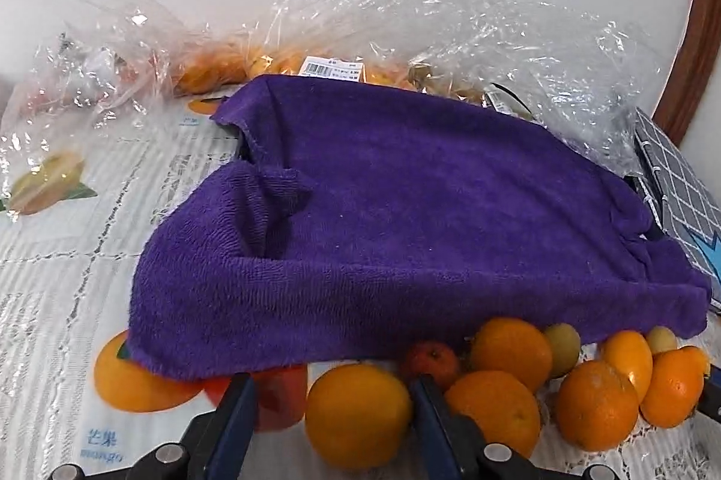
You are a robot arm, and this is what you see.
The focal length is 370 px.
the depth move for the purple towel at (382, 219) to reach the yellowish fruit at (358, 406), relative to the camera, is closer
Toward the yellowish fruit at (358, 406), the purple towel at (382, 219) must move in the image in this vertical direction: down.
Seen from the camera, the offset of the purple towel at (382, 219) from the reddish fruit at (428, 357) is 9 mm left, 63 mm up and 68 mm forward.
